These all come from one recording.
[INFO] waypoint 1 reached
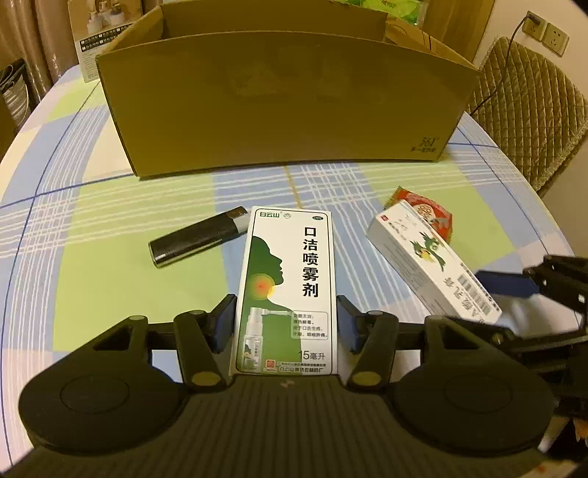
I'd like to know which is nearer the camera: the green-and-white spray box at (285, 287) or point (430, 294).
the green-and-white spray box at (285, 287)
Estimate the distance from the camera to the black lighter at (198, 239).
~19.0 centimetres
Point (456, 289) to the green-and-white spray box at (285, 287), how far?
~12.3 centimetres
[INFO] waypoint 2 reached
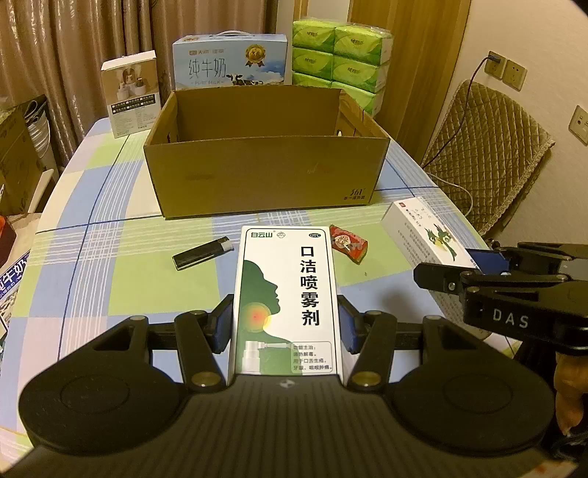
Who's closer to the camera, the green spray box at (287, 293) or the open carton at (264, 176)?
the green spray box
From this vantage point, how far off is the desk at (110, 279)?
~30.6 centimetres
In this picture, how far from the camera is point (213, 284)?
~32.2 centimetres
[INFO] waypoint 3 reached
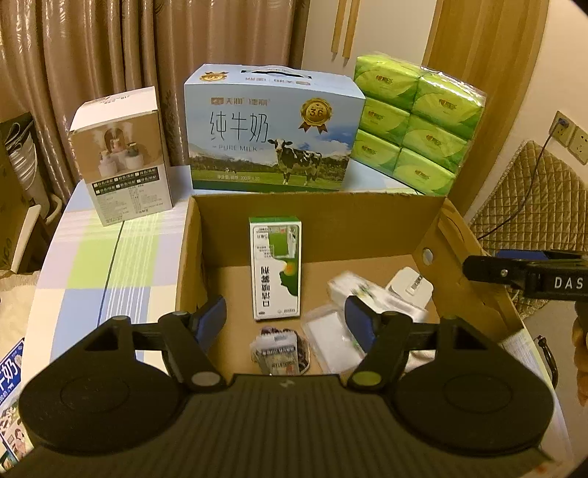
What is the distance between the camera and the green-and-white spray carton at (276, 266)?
~29.4 centimetres
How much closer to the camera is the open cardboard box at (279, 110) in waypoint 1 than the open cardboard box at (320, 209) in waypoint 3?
11.2 centimetres
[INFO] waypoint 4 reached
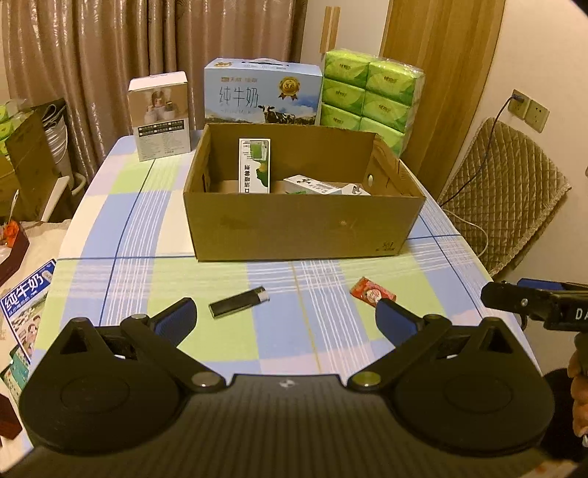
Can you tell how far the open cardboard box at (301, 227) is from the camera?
~36.7 centimetres
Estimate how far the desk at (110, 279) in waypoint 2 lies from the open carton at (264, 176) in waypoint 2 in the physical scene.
~25.3 centimetres
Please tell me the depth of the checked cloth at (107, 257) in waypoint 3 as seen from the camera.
~34.8 centimetres
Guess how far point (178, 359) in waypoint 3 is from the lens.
~6.7 centimetres
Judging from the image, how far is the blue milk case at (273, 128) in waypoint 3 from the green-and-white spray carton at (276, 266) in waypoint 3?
~21.8 centimetres
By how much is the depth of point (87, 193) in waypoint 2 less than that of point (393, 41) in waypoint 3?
10.6 centimetres
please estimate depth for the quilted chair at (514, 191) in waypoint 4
~65.2 centimetres
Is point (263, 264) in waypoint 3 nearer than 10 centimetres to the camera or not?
no
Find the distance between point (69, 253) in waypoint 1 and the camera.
~17.9 centimetres
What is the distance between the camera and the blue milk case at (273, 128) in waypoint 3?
~39.3 centimetres
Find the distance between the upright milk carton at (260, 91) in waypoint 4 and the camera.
~55.9 centimetres
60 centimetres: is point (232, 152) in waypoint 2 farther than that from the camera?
no
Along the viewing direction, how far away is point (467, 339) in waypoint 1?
~7.0 centimetres
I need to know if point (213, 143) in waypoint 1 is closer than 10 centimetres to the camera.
no
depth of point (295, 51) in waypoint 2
~64.4 centimetres
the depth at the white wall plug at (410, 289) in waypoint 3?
~33.6 centimetres
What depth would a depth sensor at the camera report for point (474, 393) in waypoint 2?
~4.5 centimetres
